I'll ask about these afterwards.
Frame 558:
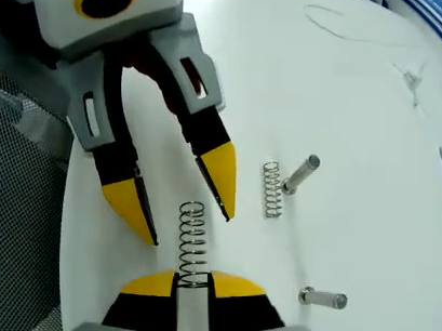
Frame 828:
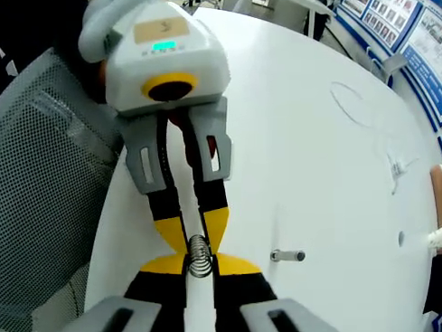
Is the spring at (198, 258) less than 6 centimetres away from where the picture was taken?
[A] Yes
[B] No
B
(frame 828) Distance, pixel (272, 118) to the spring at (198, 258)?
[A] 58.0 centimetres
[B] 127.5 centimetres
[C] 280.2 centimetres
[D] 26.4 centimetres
D
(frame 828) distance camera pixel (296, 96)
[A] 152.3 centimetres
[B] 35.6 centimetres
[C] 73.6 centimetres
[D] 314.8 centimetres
B
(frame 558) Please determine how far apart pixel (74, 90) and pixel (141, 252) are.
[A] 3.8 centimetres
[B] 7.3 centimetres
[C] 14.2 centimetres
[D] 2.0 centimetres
C
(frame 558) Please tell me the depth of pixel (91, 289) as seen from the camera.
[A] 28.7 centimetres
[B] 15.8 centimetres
B
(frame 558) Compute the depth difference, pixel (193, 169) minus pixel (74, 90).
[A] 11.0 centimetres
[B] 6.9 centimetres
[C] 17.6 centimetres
A
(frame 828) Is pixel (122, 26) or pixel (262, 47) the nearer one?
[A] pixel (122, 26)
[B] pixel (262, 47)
A
